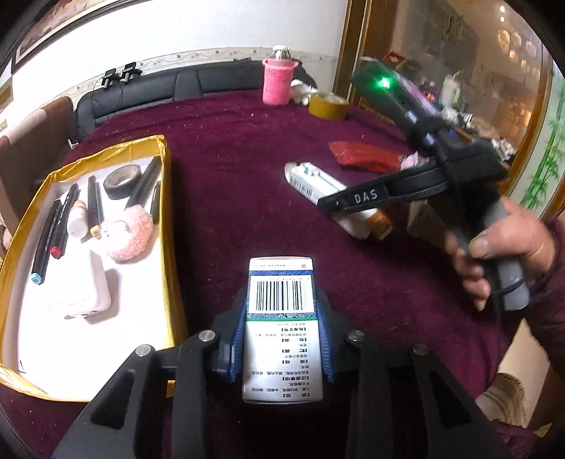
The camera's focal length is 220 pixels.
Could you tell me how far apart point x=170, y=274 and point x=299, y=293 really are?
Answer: distance from point x=170, y=274 to point x=299, y=293 is roughly 8.4 cm
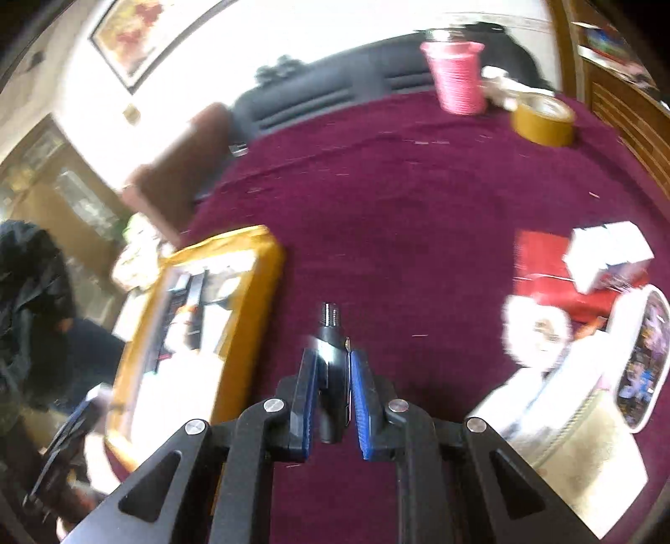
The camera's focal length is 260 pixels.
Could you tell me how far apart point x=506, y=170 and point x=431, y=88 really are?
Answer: distance from point x=506, y=170 to point x=431, y=88 is roughly 114.1 cm
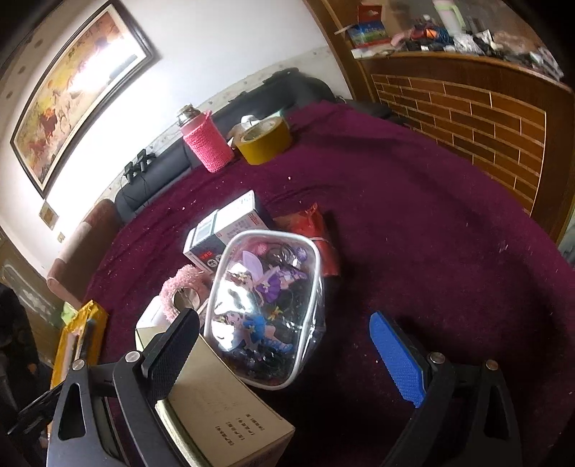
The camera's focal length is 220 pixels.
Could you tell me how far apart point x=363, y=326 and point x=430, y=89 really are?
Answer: distance from point x=363, y=326 to point x=430, y=89 is roughly 91.2 cm
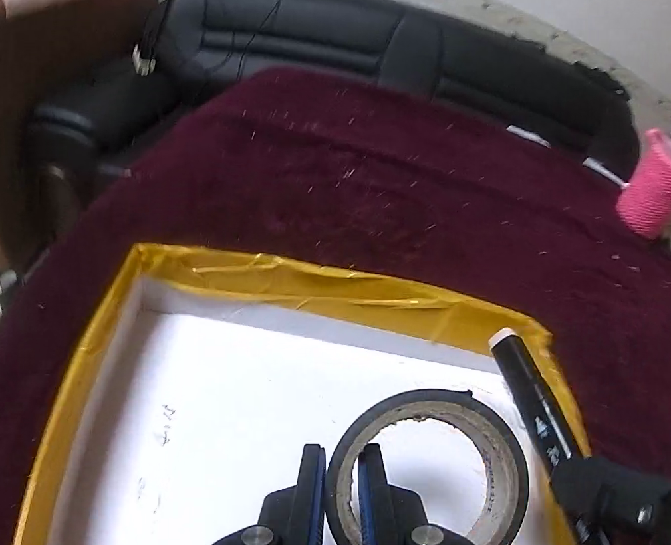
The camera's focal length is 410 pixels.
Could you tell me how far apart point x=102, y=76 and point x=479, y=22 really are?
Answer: distance from point x=102, y=76 to point x=479, y=22 is roughly 133.5 cm
